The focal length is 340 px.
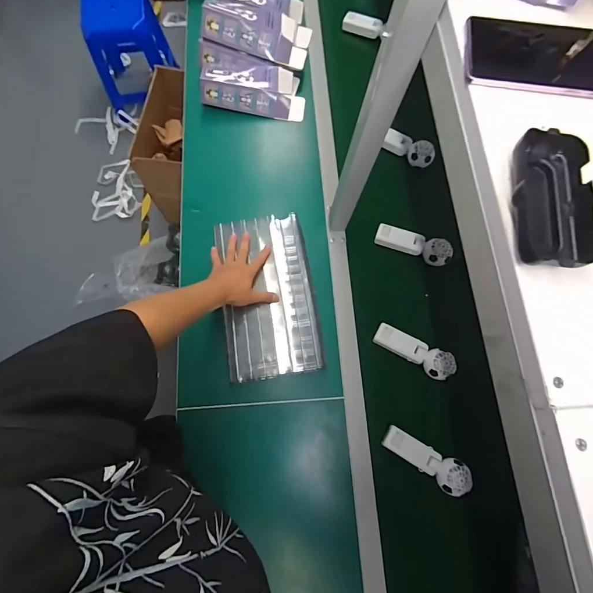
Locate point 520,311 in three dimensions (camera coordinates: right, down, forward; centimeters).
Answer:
(17.0, 1.2, 26.3)

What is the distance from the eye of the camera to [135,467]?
0.21 metres

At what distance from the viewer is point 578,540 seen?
0.23m

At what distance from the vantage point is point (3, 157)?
1.72 meters

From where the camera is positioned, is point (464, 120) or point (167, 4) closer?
point (464, 120)

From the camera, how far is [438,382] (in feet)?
2.34

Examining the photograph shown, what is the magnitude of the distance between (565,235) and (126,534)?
35.4 cm

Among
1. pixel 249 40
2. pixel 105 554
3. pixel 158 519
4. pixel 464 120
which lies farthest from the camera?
pixel 249 40

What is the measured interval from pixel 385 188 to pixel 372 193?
0.111 ft

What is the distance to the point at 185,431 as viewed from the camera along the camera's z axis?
0.69 metres

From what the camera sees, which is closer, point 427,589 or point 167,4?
point 427,589

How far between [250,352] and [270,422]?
16.9 cm

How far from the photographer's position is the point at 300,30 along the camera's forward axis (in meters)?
0.95

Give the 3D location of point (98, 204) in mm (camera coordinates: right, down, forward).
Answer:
(-876, -407, 1498)

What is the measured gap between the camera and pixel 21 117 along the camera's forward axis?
177.2 cm

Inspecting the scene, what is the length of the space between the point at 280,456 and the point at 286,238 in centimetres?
45.3

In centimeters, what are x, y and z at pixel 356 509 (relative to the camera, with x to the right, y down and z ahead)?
(11.4, 40.8, 66.6)

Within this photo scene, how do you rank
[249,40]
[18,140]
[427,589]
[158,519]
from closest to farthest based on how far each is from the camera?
[158,519] → [427,589] → [249,40] → [18,140]

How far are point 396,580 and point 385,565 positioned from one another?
3.4 cm

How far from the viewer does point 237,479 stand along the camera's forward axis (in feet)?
2.30

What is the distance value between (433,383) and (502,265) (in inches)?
19.72

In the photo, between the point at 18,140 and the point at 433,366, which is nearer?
the point at 433,366

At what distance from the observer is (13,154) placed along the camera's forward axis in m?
1.75
